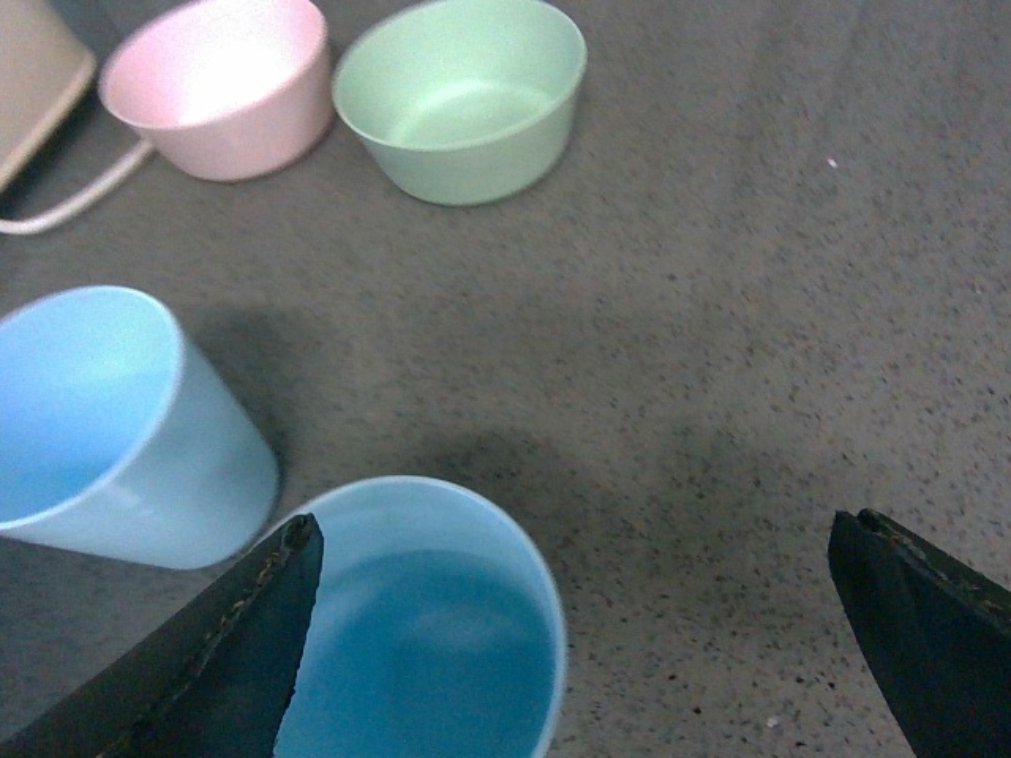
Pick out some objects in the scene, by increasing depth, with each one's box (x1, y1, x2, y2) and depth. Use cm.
- light blue cup: [0, 286, 278, 568], 19.3 cm
- light green cup: [333, 0, 588, 205], 35.0 cm
- beige plastic object: [0, 0, 96, 191], 35.9 cm

